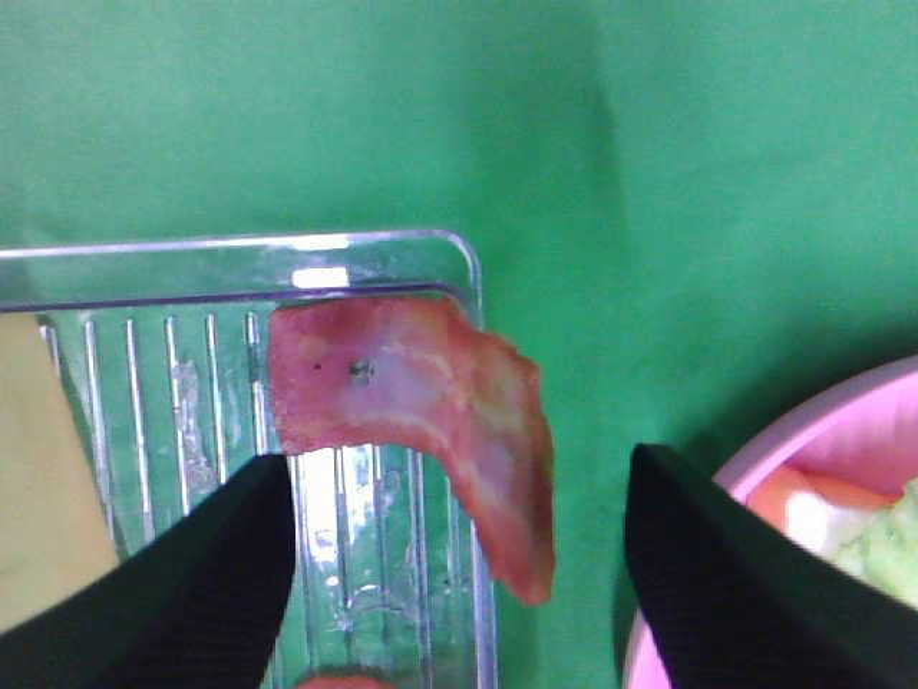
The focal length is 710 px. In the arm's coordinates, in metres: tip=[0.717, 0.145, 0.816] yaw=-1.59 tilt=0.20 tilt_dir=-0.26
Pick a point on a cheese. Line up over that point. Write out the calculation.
Cheese: at (55, 541)
Going straight down, the gripper lands at: (443, 421)
Gap right in the picture ≈ -0.103 m
Gap up in the picture ≈ -0.043 m
Picture right, in the arm's axes = (cos(yaw), sin(yaw)) = (cos(-1.59), sin(-1.59)) = (-0.019, -1.000)
Picture up, in the arm's axes = (-sin(yaw), cos(yaw)) = (1.000, -0.019)
Move = gap right × picture right + gap up × picture up = -0.103 × (-0.019, -1.000) + (-0.043) × (1.000, -0.019) = (-0.041, 0.104) m
New position = tip + move = (0.717, 0.145) + (-0.041, 0.104) = (0.676, 0.249) m
Distance to move = √((-0.041)² + 0.104²) = 0.112 m
Lined up before moving (within 0.02 m)? 0.112 ≥ 0.02, so no
